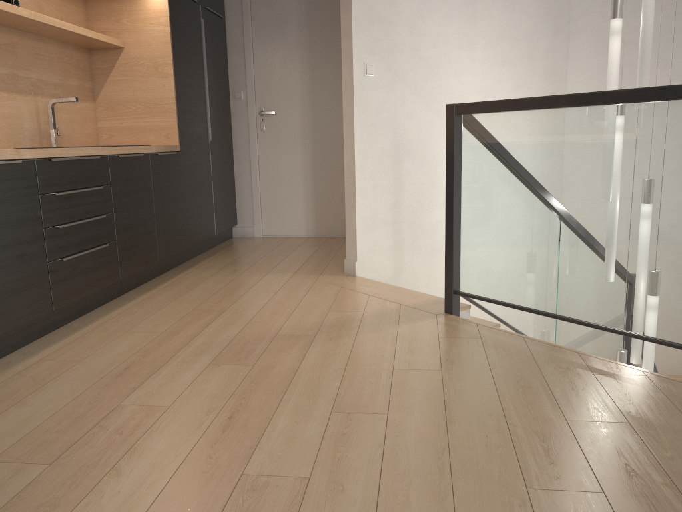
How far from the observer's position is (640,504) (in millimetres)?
1374

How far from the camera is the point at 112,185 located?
3241 mm

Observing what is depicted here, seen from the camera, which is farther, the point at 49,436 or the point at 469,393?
the point at 469,393

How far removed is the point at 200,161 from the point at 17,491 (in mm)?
3332

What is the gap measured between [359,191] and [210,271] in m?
1.19

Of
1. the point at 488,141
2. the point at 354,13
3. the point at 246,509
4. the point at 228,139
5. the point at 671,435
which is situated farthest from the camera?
the point at 228,139

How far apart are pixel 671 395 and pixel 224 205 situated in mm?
3888

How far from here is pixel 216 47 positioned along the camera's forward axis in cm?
490

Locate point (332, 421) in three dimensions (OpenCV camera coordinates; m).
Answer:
(-0.03, 0.51, 1.82)

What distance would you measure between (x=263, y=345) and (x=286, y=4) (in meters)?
3.56

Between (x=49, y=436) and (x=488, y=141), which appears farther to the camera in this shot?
(x=488, y=141)

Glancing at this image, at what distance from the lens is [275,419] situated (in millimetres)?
1842

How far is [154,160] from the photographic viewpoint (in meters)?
3.75

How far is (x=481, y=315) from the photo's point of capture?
4584 millimetres

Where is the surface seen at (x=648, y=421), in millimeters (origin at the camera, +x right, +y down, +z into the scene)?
(922, 494, 1771)

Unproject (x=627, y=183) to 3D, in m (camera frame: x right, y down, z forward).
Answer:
(1.04, -0.26, 2.14)

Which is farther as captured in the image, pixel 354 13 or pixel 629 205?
pixel 354 13

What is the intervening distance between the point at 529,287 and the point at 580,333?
1.39m

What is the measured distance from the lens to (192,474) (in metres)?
1.55

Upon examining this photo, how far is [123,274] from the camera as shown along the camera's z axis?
132 inches

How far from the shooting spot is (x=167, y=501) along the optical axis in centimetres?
143

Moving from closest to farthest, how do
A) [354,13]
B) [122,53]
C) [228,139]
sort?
[354,13], [122,53], [228,139]

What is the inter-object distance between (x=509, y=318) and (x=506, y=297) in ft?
2.03
